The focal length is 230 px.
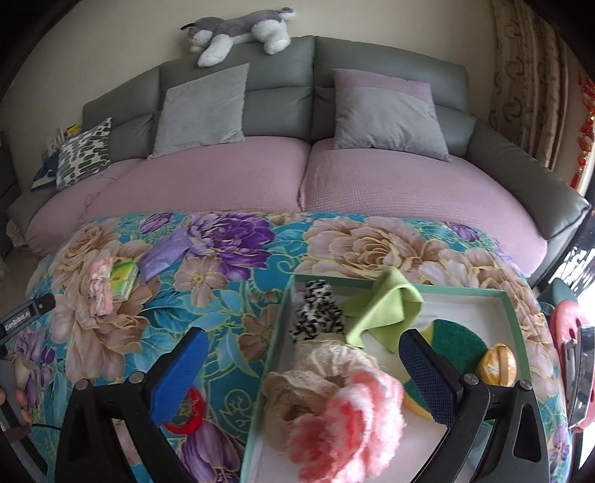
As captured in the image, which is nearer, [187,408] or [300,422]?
[300,422]

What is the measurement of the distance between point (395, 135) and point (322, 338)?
2.243 ft

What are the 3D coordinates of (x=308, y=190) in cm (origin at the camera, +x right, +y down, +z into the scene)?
(1.6, -16.5, 50.4)

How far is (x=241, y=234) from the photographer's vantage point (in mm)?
347

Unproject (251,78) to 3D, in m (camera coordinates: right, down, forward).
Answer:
(-0.206, -0.765, 0.703)

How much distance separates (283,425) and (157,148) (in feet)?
3.145

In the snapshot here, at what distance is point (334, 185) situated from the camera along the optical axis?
481mm

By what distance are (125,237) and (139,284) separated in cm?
15.1

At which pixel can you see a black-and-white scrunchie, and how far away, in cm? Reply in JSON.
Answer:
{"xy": [316, 312], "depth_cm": 20.0}

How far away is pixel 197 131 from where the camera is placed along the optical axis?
2.176ft

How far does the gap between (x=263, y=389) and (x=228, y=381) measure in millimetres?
50

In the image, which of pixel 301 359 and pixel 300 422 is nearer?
pixel 300 422

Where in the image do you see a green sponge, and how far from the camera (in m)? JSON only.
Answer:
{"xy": [457, 340], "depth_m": 0.179}

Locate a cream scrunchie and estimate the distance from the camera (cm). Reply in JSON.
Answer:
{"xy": [297, 386], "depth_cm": 14.7}

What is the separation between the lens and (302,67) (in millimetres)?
710

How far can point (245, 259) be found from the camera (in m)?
0.310

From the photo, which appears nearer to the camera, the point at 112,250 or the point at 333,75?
the point at 112,250

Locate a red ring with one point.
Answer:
(189, 411)

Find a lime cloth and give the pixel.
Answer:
(383,301)

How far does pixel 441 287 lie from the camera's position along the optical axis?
23.0 centimetres

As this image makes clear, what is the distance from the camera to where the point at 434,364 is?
0.073m

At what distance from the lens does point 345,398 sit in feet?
0.390

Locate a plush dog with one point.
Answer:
[238,27]
